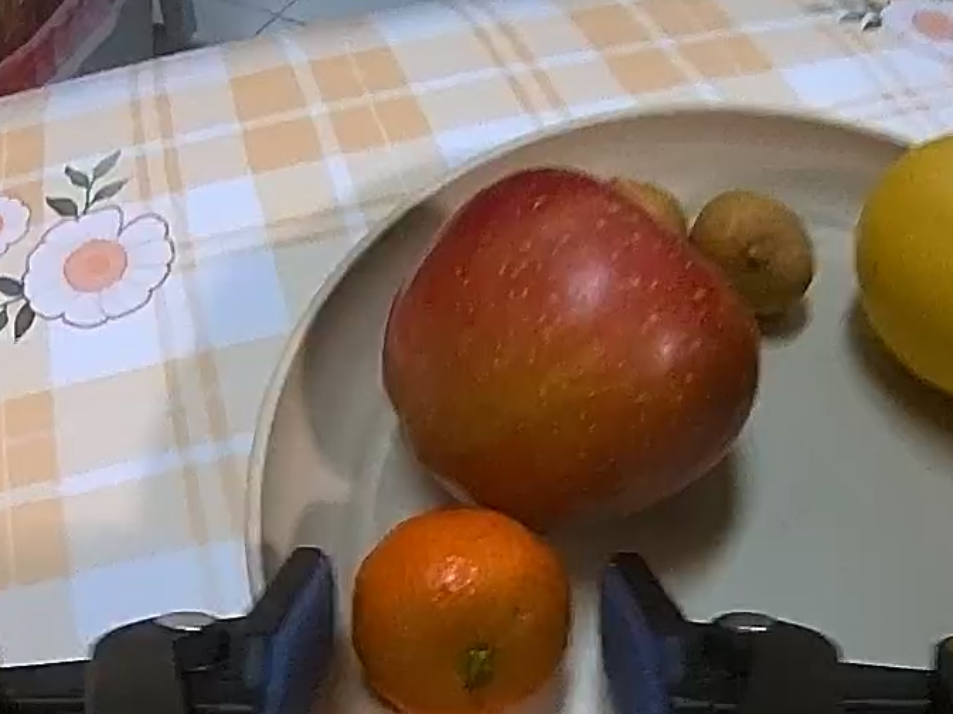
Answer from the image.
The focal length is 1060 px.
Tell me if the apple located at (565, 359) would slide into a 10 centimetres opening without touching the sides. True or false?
True
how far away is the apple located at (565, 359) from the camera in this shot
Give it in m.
Around 0.162 metres.
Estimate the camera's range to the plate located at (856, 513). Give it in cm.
The camera is 19.9 centimetres from the plate located at (856, 513).
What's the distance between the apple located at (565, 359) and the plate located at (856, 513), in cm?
Around 8.0 centimetres.
